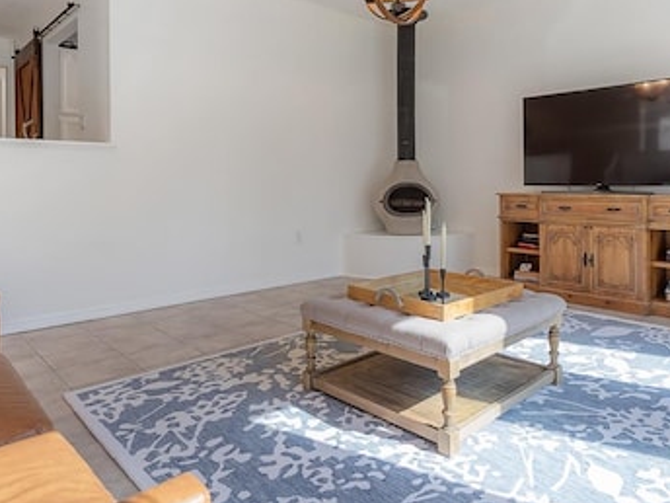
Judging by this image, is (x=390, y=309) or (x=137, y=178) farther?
(x=137, y=178)

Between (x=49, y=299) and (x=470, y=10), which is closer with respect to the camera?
(x=49, y=299)

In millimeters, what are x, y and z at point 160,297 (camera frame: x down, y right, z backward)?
(336, -1356, -4595)

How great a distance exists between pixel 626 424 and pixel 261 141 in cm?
388

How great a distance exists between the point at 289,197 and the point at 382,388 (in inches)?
120

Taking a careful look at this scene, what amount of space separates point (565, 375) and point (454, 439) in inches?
37.9

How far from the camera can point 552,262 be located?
4.11 m

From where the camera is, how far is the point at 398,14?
263 cm

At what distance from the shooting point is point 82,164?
4159 mm

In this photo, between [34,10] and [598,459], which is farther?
[34,10]

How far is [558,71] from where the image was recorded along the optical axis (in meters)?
4.42

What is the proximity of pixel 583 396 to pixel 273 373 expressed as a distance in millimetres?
1548

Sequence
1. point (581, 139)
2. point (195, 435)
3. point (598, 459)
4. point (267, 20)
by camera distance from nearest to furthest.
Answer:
point (598, 459) < point (195, 435) < point (581, 139) < point (267, 20)

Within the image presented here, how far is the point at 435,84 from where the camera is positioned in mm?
5555

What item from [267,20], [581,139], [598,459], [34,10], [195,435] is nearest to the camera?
[598,459]

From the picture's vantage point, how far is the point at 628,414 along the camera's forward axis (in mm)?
2190

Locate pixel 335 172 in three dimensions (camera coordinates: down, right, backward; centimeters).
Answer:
(-85, 4, -558)

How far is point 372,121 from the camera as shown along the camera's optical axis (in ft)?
19.0

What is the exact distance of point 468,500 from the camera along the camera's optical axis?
1.74m

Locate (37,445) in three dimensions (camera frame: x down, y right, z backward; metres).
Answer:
(0.45, -0.70, -1.47)

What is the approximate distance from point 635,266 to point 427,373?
2.02m

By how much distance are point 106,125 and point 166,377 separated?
227 centimetres

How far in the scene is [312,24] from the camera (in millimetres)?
5189
